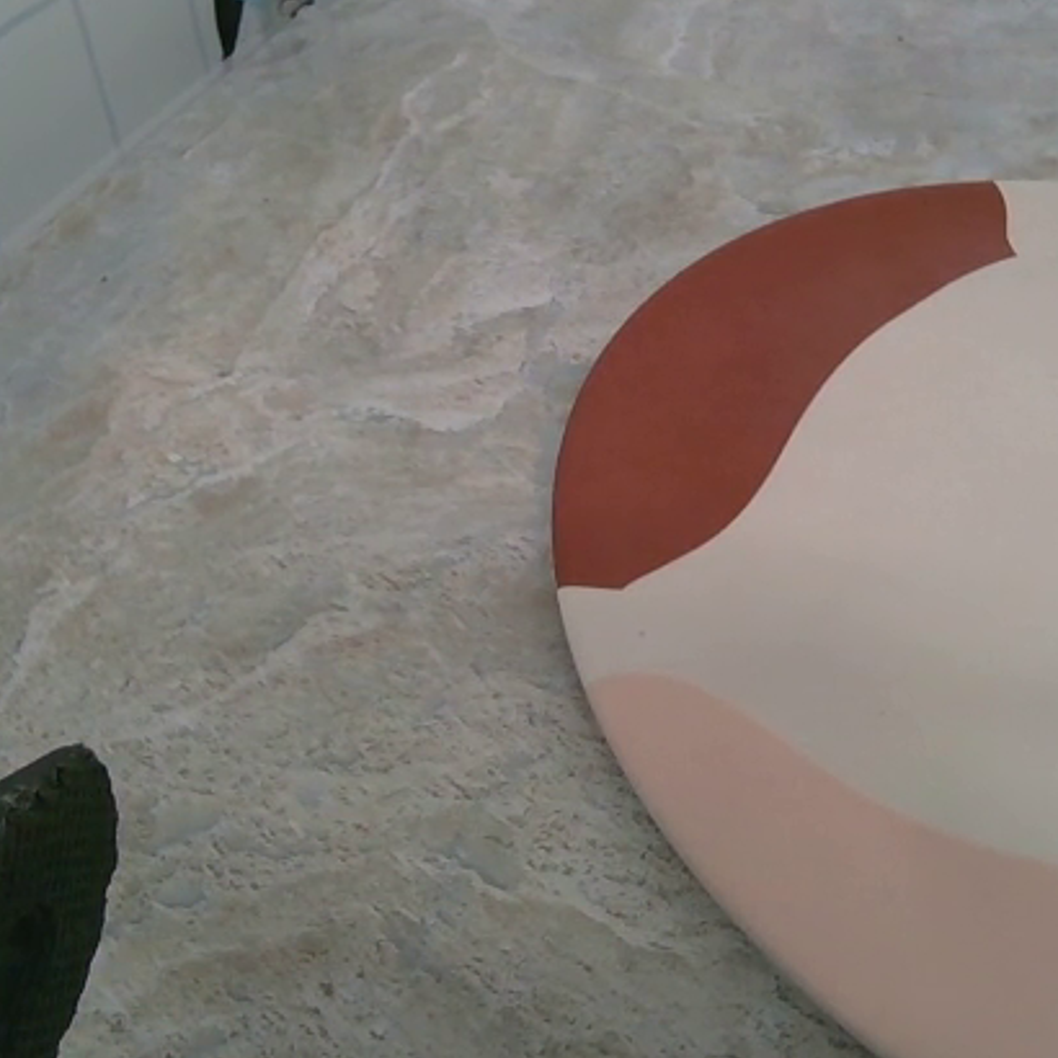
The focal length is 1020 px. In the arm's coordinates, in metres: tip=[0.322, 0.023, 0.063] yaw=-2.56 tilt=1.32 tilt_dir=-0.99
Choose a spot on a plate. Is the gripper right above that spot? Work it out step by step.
Plate: pixel (999, 576)
Where the gripper would land: (598, 1030)
Offset right in the picture ~ 0.076 m
Offset up in the picture ~ 0.076 m
Picture right, in the arm's axes = (cos(yaw), sin(yaw)) = (cos(-2.56), sin(-2.56)) = (-0.836, -0.549)
Picture up, in the arm's axes = (-sin(yaw), cos(yaw)) = (0.549, -0.836)
Move = offset right * picture right + offset up * picture up = 0.076 * (-0.836, -0.549) + 0.076 * (0.549, -0.836) = (-0.022, -0.105) m
Target = tip + move = (0.322, 0.023) + (-0.022, -0.105) = (0.300, -0.082) m
Distance to move = sqrt((-0.022)**2 + (-0.105)**2) = 0.107 m
Lined up (within 0.02 m)? 0.107 >= 0.02, so no
